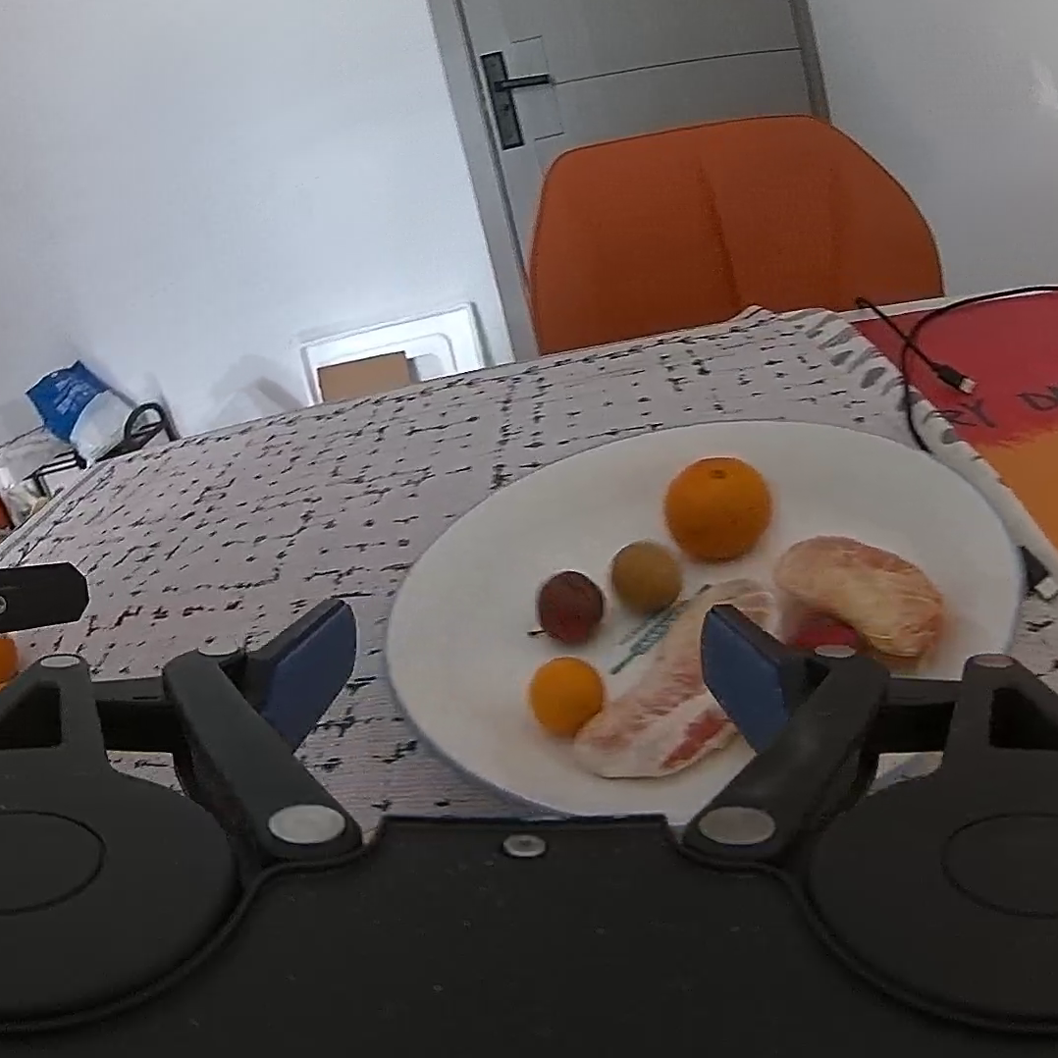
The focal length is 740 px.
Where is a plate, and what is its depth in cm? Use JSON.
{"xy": [877, 467], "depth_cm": 25.9}
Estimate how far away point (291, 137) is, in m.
1.639
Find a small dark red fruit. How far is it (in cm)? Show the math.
Location: (569, 606)
Edges: (555, 640), (583, 574)
Span in pixels = sqrt((583 - 555)**2 + (640 - 574)**2) = 72 px
Physical span ~ 2.5 cm
Distance = focal length * physical span / span in pixels = 740 * 2.5 / 72 = 25.7 cm
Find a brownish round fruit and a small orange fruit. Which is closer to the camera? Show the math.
Brownish round fruit: at (644, 576), depth ~ 25.2 cm
Small orange fruit: at (566, 696), depth ~ 20.9 cm
Comparison: 20.9 < 25.2
Answer: small orange fruit
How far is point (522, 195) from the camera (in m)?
1.680
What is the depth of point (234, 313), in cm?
182.4
